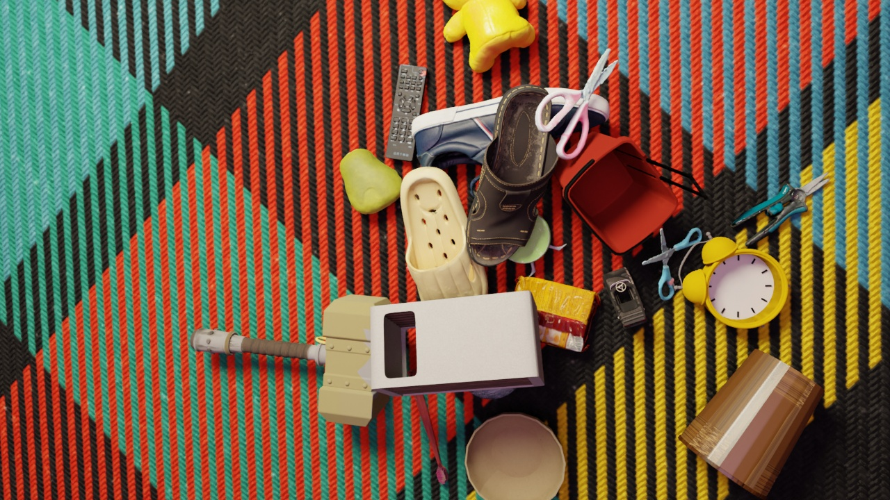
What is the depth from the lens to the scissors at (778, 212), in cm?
91.7
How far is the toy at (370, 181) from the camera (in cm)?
101.3
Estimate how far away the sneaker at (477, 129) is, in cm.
94.4
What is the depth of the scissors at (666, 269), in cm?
92.1
